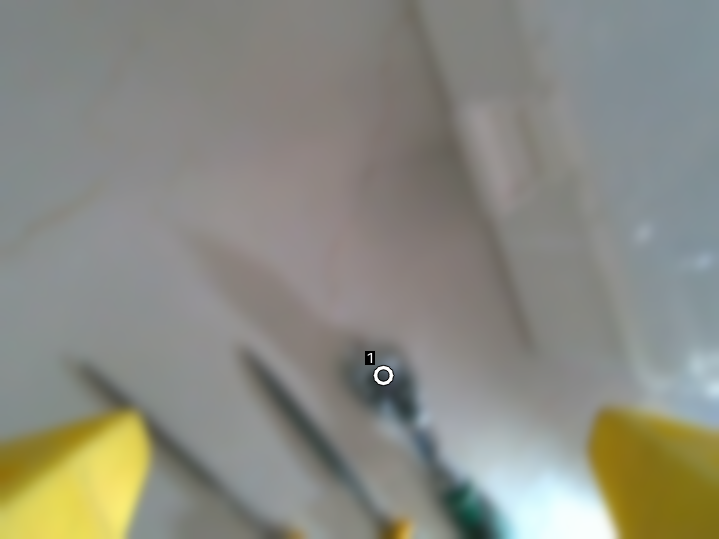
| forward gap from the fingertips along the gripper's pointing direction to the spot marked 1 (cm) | 8.9 |
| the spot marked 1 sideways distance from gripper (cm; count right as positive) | +0.8 |
